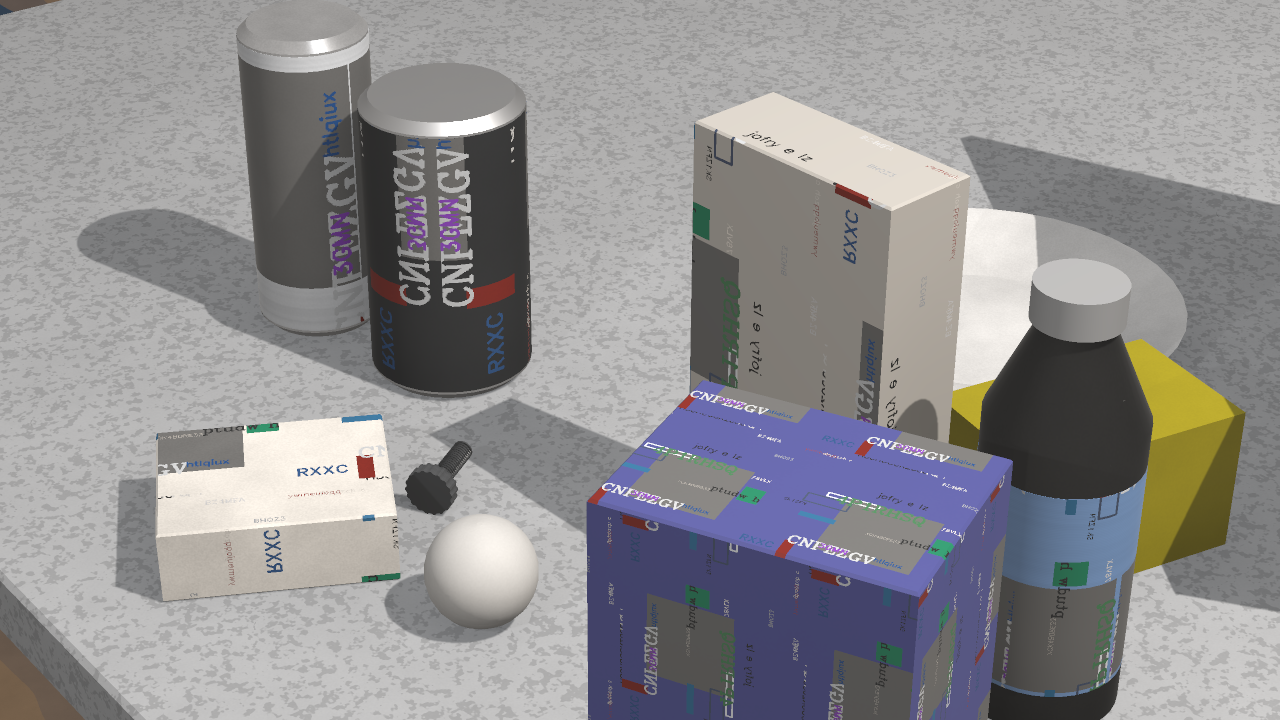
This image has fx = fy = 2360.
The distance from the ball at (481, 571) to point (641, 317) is 24 cm.
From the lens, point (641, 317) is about 102 cm away.
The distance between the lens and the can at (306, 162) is 96 cm.
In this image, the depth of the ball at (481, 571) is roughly 80 cm.
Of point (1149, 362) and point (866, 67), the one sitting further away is point (866, 67).
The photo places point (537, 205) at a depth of 111 cm.
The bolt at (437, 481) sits 87 cm from the camera.
